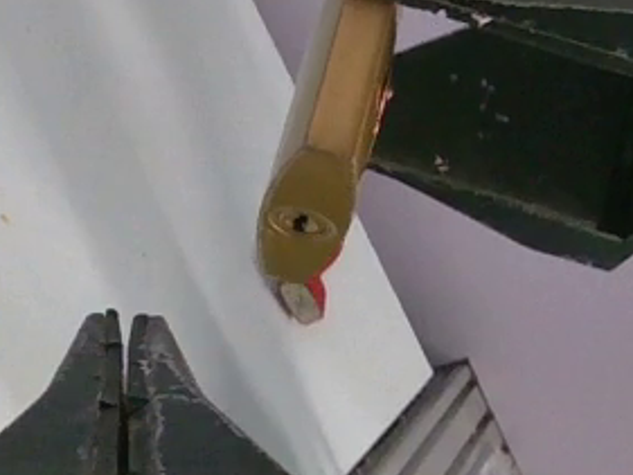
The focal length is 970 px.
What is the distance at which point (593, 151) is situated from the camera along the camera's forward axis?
0.782ft

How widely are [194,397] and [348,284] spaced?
59.2 cm

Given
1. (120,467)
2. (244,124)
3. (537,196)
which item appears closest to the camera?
(120,467)

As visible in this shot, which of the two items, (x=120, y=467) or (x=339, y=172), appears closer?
(x=120, y=467)

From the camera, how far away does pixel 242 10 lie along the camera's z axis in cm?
73.1

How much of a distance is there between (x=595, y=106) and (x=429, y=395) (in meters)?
0.524

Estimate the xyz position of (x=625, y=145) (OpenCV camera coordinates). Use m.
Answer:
(0.070, -0.022, 0.241)

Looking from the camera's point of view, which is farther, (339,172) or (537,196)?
(537,196)

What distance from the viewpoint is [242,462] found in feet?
0.299

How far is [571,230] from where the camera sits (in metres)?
0.234

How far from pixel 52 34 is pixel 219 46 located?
7.06 inches

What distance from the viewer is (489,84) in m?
0.238

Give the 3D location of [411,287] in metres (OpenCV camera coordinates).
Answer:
(0.072, 0.040, 0.818)

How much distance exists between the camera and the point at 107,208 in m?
0.498

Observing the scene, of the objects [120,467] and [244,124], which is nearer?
[120,467]

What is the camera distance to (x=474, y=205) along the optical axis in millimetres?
234

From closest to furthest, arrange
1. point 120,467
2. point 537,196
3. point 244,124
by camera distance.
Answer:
point 120,467 → point 537,196 → point 244,124

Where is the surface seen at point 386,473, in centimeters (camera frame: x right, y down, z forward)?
(4.1, 15.1, 63.8)

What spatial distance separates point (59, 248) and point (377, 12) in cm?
31.4

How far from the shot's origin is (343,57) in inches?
6.70

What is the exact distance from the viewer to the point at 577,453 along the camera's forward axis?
31.66 inches

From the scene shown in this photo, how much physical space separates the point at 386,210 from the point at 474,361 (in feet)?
0.459
